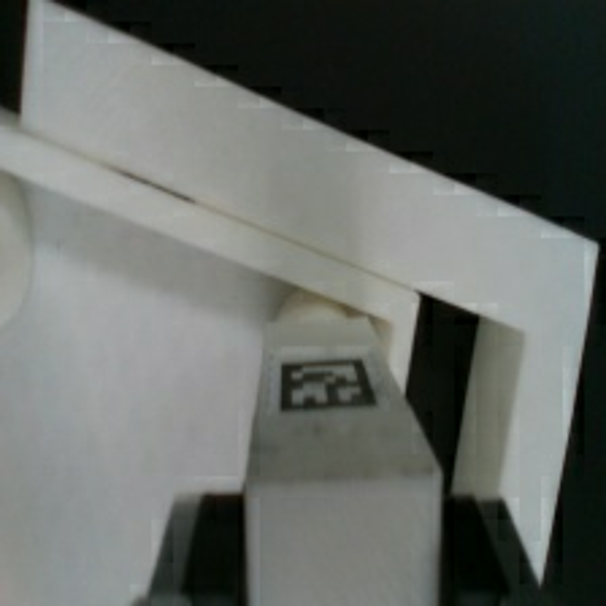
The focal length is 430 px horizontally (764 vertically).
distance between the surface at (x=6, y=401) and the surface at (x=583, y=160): 21.5 centimetres
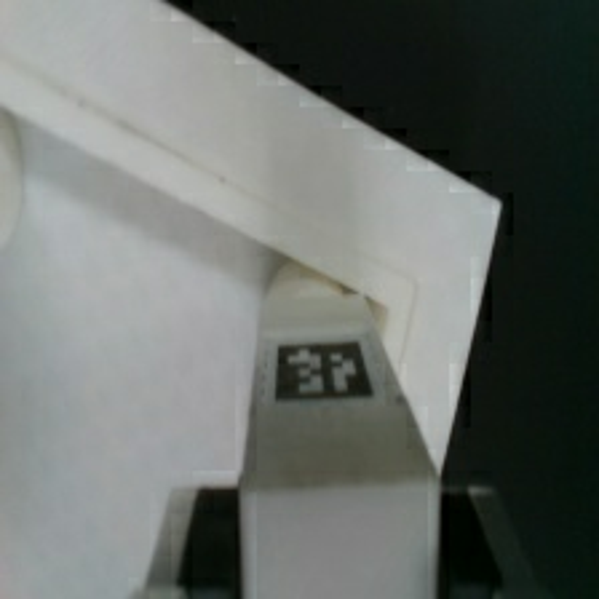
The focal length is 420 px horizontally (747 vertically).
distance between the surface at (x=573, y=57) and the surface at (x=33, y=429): 21.2 centimetres
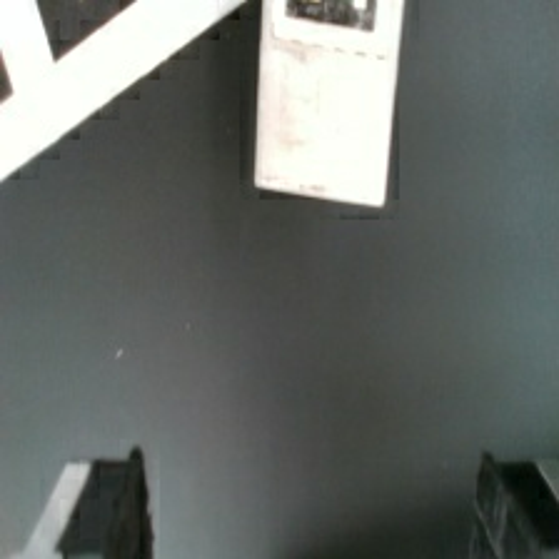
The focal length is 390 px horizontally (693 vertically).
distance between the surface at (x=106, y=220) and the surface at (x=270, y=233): 5.1 centimetres
